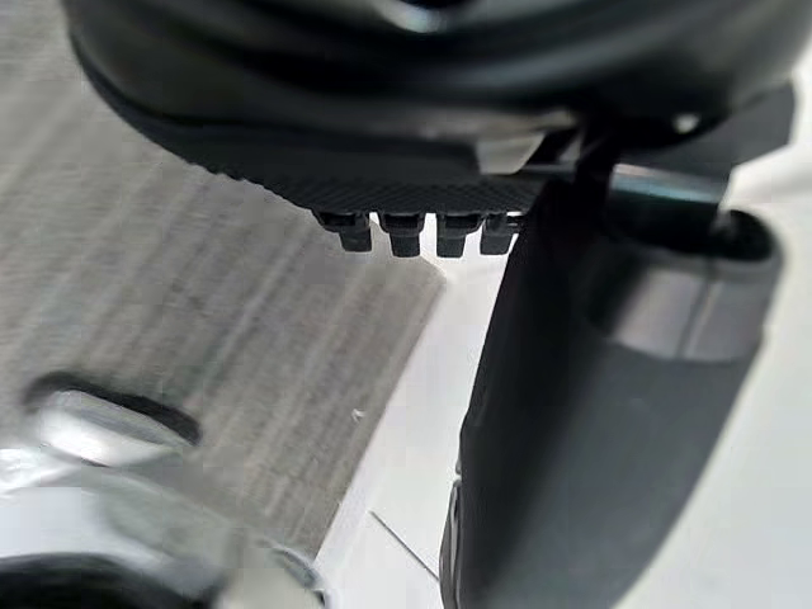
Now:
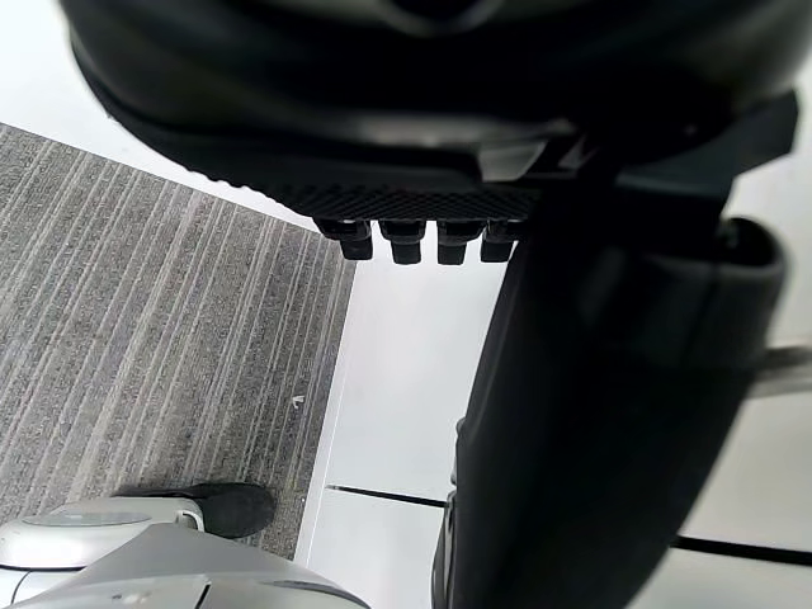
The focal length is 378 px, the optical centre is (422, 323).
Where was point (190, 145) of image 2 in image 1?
on the gripper
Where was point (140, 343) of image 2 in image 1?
[249, 323]
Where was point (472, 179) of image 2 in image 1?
on the gripper
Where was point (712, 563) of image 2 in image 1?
out of view
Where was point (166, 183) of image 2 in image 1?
hidden
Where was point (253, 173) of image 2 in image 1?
on the gripper
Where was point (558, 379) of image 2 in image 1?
on the gripper
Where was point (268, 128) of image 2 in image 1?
on the gripper
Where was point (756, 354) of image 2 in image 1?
on the gripper
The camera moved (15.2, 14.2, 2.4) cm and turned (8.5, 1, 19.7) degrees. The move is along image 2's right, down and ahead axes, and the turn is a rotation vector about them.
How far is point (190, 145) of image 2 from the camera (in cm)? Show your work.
Same point in image 1: it moves with the camera, so can't triangulate
Depth by eye ≈ 5.2 cm
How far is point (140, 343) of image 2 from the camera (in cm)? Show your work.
Same point in image 1: (249, 323)
Lens distortion: small
With the camera's turn undone = (249, 323) rotated by (-8.5, -1, -19.7) degrees = (257, 440)
Shift in x = 257 − 140 = 117 px
Pixels from centre = 257 − 422 = -165 px
Depth = (focal length × move right − pixels from centre × move ahead) ÷ shift = (378 × 15.2 − (-165) × 2.4) ÷ 117 = (5745.6 − (-396)) ÷ 117 = 6141.6 ÷ 117 = 52.5 cm
